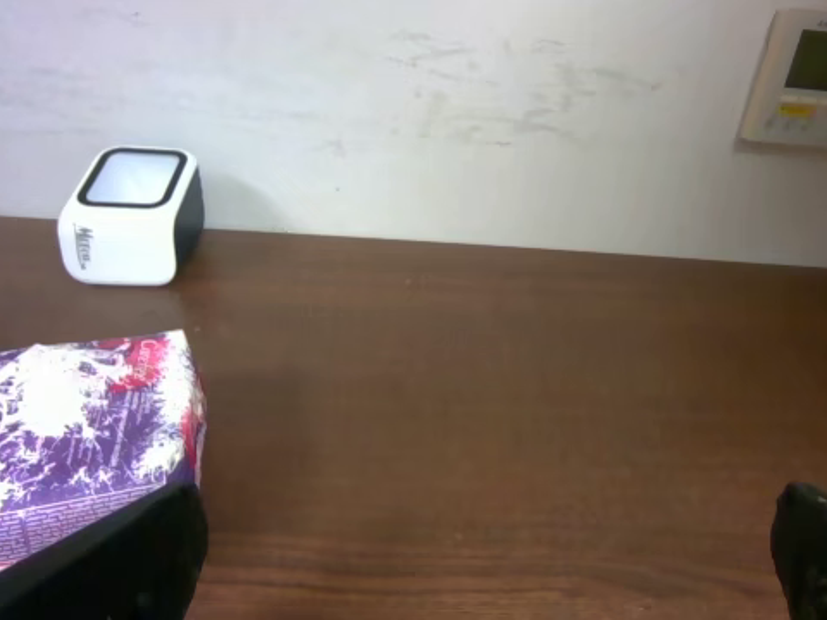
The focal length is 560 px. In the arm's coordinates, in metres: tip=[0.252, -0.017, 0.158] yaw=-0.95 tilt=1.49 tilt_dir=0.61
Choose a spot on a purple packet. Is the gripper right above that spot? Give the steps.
Purple packet: pixel (54, 452)
Going straight down, the gripper lands: below the picture
Gap right in the picture: about -0.176 m
Gap up in the picture: about 0.112 m
Picture right, in the arm's axes = (cos(yaw), sin(yaw)) = (cos(-0.95), sin(-0.95)) = (0.582, -0.813)
Picture up, in the arm's axes = (-sin(yaw), cos(yaw)) = (0.813, 0.582)
Move = gap right * picture right + gap up * picture up = -0.176 * (0.582, -0.813) + 0.112 * (0.813, 0.582) = (-0.011, 0.208) m
New position = tip + move = (0.252, -0.017) + (-0.011, 0.208) = (0.241, 0.191) m
Distance to move = sqrt((-0.011)^2 + 0.208^2) = 0.208 m
Lined up (within 0.02 m)? 0.208 >= 0.02, so no
